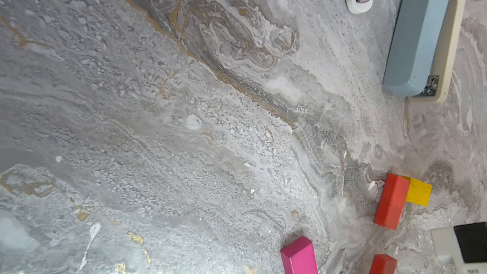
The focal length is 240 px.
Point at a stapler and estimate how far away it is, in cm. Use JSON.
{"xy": [430, 14], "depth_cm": 23.5}
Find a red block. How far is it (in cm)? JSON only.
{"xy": [394, 193], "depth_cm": 28.1}
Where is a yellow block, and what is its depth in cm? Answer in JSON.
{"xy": [421, 189], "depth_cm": 31.1}
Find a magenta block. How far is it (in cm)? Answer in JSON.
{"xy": [298, 252], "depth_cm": 21.9}
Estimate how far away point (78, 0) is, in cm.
12.8
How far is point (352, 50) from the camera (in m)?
0.234
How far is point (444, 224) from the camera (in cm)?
39.6
